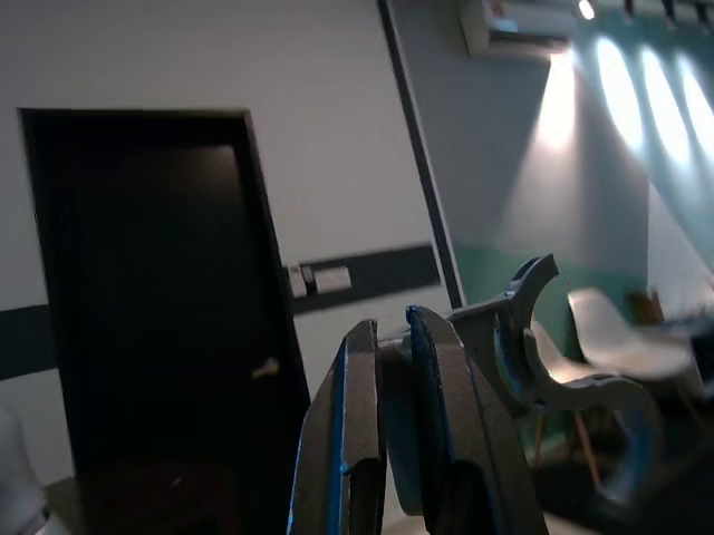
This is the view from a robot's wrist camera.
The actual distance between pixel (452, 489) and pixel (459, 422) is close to 1.0 centimeters.
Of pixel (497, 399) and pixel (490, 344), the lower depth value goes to pixel (497, 399).
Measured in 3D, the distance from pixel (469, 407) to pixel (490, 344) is 5.6 centimeters.
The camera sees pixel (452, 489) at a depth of 6.5 centimeters.
